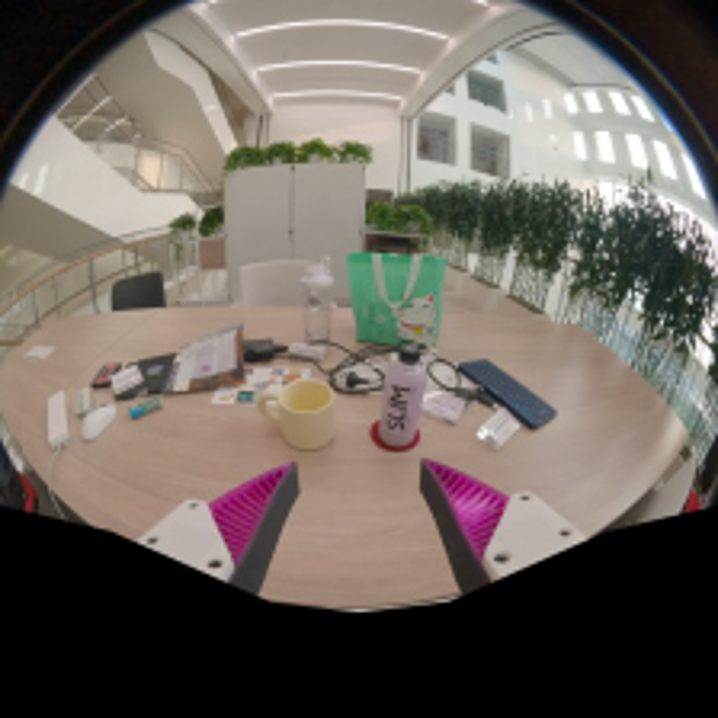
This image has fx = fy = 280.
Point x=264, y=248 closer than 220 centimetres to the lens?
no
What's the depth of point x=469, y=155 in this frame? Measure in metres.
5.582 metres
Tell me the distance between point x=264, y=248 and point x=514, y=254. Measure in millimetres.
3057 millimetres
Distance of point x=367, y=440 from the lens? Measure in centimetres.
47.2 centimetres
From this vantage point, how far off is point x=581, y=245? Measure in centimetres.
195.8 centimetres
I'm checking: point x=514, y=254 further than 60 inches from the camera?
yes
